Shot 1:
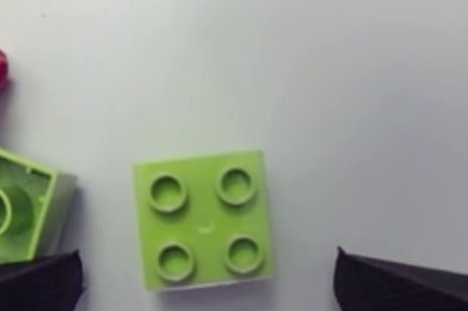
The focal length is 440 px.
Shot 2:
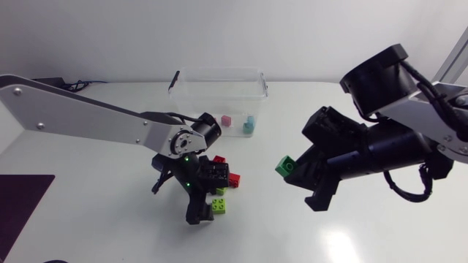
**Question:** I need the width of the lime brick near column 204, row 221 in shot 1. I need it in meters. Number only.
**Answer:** 0.031

